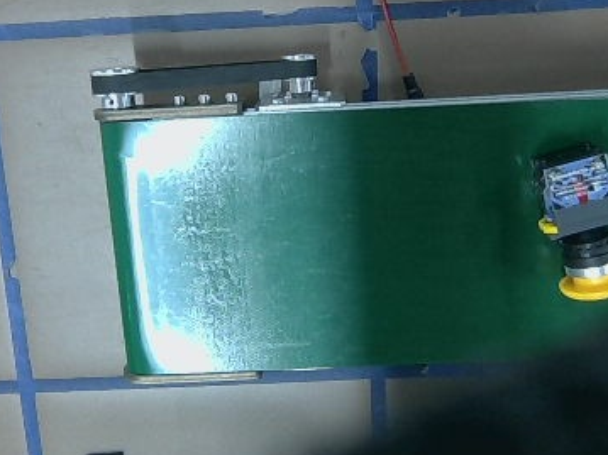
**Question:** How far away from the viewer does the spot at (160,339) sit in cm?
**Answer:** 45.5

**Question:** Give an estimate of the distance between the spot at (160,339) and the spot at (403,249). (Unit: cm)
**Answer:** 14.9

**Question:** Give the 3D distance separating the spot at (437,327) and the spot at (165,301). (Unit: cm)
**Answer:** 15.5

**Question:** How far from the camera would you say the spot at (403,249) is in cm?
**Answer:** 43.8

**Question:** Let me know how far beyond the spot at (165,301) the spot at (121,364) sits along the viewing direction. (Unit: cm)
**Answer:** 8.7

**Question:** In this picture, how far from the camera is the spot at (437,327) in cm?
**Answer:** 45.0

